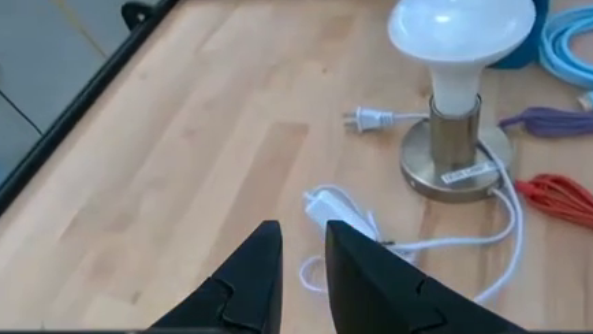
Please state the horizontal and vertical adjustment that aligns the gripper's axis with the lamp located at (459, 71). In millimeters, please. 128 millimetres right and 7 millimetres up should do it.
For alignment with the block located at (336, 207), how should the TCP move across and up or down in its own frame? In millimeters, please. To line the gripper up with the block located at (336, 207) in its own frame, it should move 53 millimetres right and 108 millimetres down.
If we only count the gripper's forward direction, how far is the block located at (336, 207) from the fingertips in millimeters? Approximately 235 millimetres.
